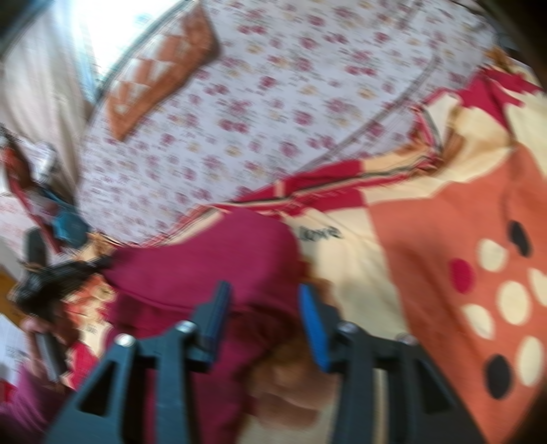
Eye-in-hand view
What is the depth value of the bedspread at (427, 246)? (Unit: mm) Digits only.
148

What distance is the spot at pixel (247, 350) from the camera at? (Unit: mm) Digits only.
152

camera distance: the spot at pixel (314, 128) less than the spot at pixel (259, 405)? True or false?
false

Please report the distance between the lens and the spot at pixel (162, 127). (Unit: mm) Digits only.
402

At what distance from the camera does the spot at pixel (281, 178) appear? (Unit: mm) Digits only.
352

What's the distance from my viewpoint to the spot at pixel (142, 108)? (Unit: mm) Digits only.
382

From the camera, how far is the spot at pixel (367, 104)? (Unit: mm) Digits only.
259

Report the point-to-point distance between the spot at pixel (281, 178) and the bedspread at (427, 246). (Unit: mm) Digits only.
260

